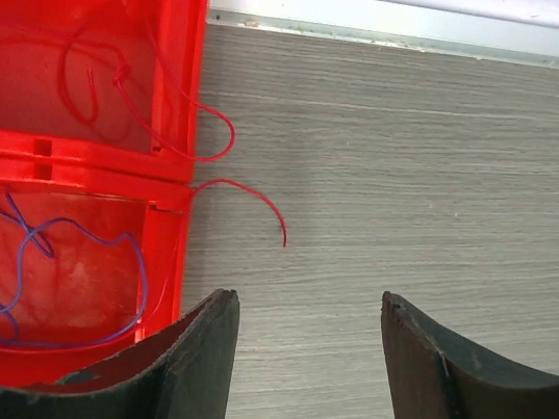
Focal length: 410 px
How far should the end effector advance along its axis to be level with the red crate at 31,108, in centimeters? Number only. 13.5
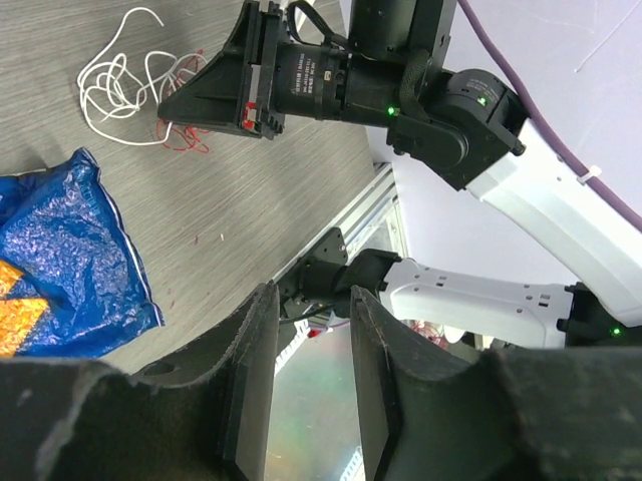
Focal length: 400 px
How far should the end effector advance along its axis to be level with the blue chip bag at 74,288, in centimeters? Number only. 8.9
